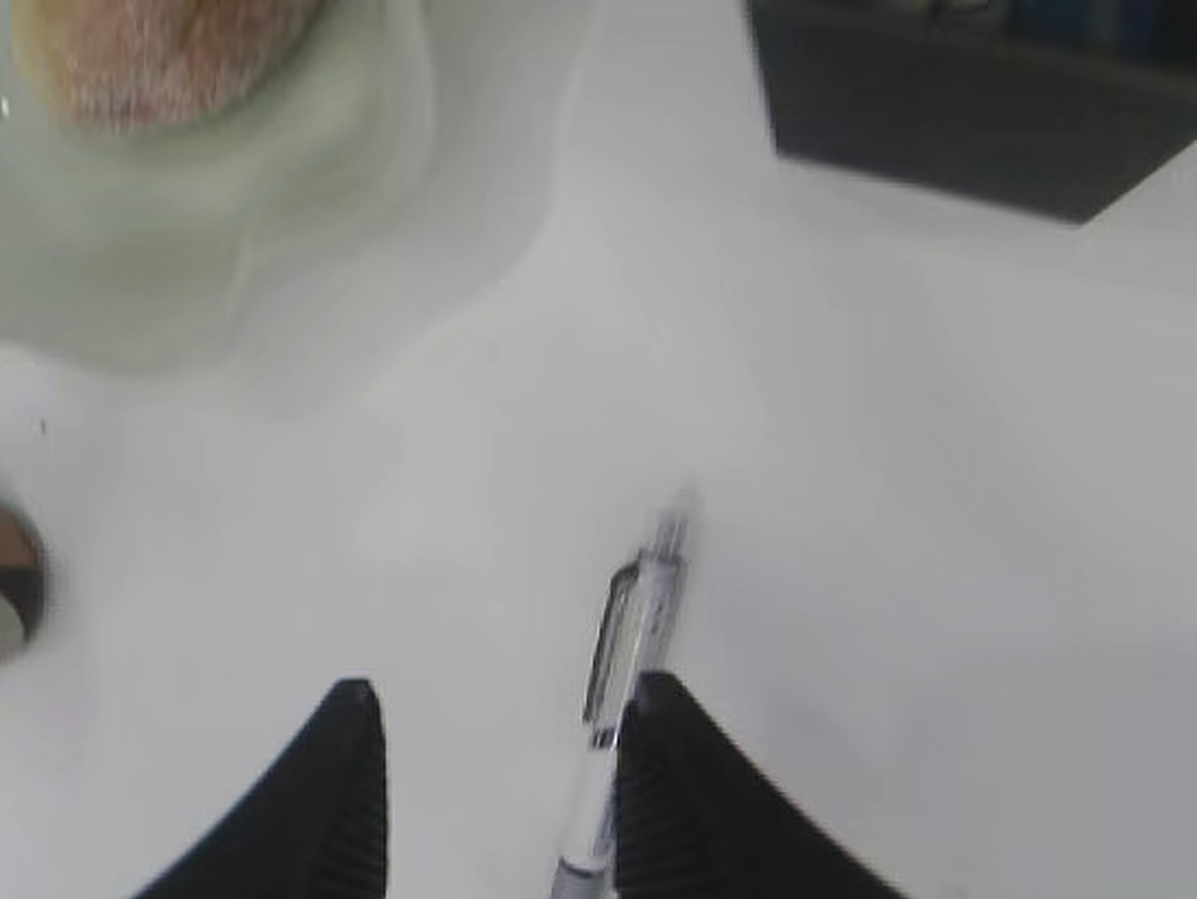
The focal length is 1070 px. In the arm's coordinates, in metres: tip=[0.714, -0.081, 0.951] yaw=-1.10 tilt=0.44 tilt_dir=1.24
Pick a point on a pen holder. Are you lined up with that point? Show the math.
Pen holder: pixel (990, 114)
Going straight down, the gripper lands at: (672, 516)
Gap right in the picture ≈ 0.059 m
Gap up in the picture ≈ 0.078 m
Picture right, in the arm's axes = (cos(yaw), sin(yaw)) = (cos(-1.10), sin(-1.10)) = (0.454, -0.891)
Picture up, in the arm's axes = (-sin(yaw), cos(yaw)) = (0.891, 0.454)
Move = gap right * picture right + gap up * picture up = 0.059 * (0.454, -0.891) + 0.078 * (0.891, 0.454) = (0.096, -0.017) m
New position = tip + move = (0.714, -0.081) + (0.096, -0.017) = (0.810, -0.098) m
Distance to move = sqrt(0.096^2 + (-0.017)^2) = 0.097 m
Lined up (within 0.02 m)? 0.097 >= 0.02, so no
